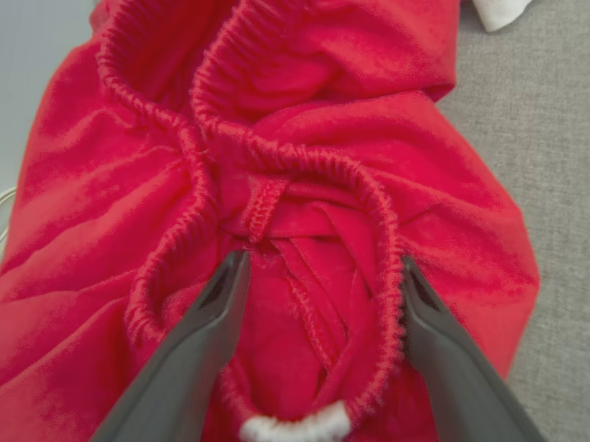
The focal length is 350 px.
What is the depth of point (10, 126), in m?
0.491
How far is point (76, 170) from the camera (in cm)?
11.1
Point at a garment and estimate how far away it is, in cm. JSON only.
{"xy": [240, 130], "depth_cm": 9.2}
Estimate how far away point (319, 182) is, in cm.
10.1
